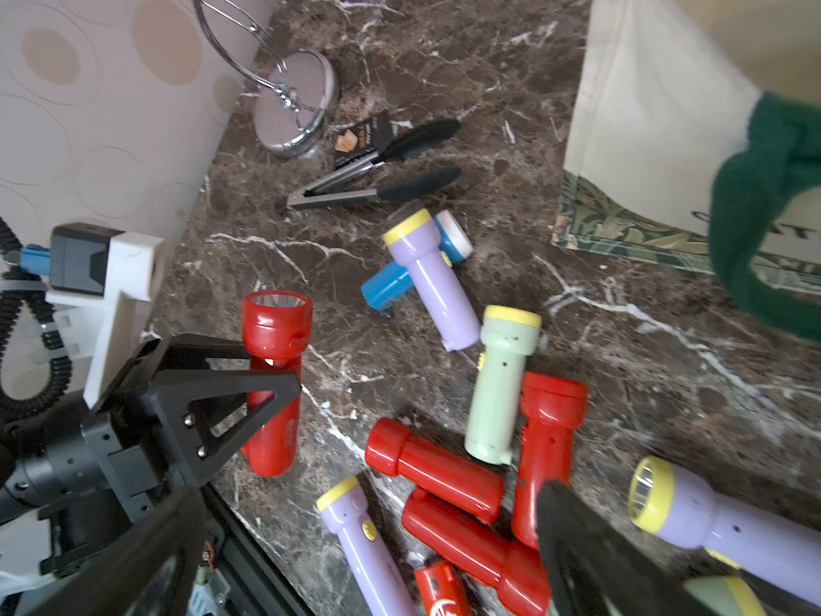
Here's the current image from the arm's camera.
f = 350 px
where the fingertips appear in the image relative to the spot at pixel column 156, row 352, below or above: below
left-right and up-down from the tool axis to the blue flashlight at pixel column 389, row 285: right by 0.7 inches / down by 2.0 inches
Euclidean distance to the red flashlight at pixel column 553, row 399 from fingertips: 8.5 inches
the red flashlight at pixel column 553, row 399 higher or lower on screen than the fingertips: higher
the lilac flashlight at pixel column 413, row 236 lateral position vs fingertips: right by 1.4 inches
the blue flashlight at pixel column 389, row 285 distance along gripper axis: 10.2 inches
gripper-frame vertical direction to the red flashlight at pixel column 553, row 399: down
